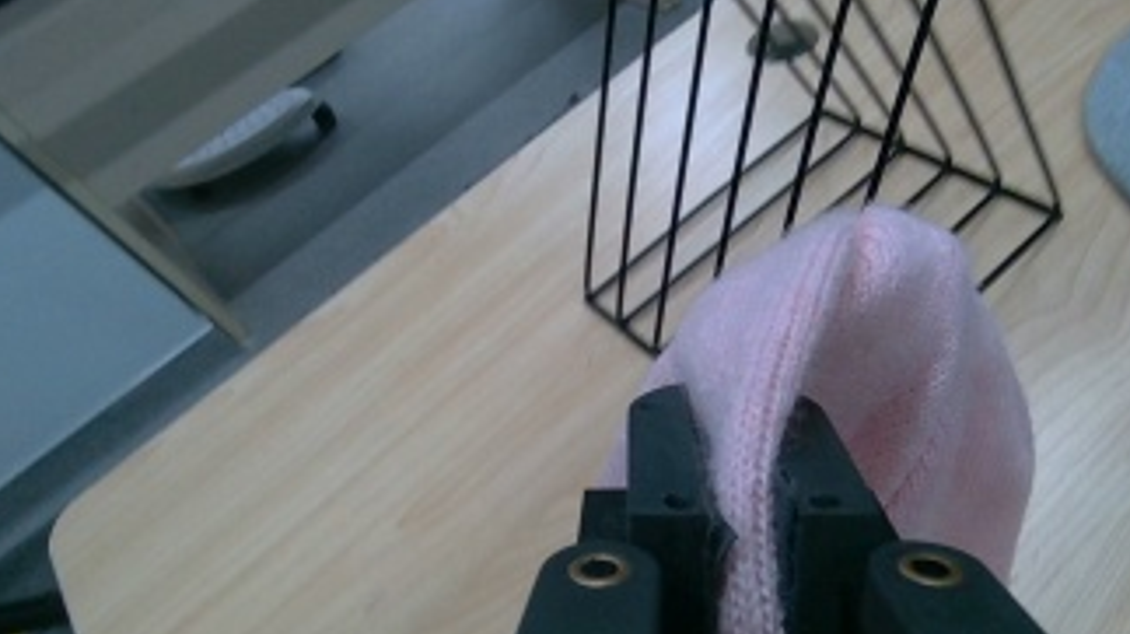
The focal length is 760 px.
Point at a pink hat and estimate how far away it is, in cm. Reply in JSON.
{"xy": [921, 380], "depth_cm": 12.9}
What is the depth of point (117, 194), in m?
1.19
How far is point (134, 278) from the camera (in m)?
1.24
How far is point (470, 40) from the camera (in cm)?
182.1
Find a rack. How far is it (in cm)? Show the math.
Position in the image: (781, 92)
Endpoints: (596, 169), (1047, 169)
Span in the image = 1047 − 596 = 451 px
Actual span ≈ 26.0 cm
Depth = focal length × actual span / span in the image = 760 × 26.0 / 451 = 43.8 cm
